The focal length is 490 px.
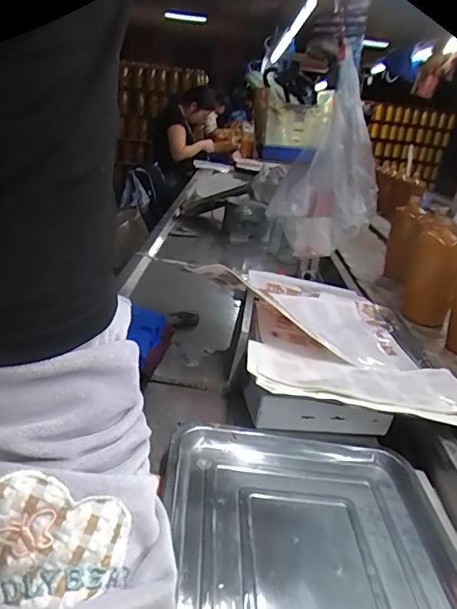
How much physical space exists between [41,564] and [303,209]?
0.802 m

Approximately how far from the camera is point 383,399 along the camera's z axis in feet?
1.775

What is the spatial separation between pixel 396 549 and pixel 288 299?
1.465 feet

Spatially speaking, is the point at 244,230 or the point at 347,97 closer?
the point at 347,97

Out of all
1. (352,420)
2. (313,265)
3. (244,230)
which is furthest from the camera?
(244,230)

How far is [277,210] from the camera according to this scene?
932 millimetres

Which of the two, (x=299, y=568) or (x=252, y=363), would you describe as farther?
(x=252, y=363)

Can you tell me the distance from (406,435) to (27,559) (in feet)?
1.645

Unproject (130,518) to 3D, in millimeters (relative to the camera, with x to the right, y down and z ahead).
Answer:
(-39, 86, 197)

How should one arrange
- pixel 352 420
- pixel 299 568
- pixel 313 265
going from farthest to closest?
pixel 313 265
pixel 352 420
pixel 299 568

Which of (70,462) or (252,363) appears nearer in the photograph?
(70,462)

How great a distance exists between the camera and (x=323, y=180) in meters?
0.950

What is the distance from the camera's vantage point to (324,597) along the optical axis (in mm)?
384

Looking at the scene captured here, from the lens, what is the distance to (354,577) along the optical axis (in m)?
0.406

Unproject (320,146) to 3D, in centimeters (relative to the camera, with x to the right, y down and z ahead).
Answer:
(17.7, -30.5, 94.6)

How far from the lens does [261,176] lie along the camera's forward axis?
2.224 metres

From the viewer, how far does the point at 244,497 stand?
46.3 centimetres

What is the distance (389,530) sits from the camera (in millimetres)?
455

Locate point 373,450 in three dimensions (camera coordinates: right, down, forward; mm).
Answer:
(158, 160, 535)

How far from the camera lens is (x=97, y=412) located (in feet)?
0.640

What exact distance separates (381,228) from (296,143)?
2.698 feet

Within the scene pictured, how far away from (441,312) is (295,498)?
0.553 m

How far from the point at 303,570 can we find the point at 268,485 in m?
0.091
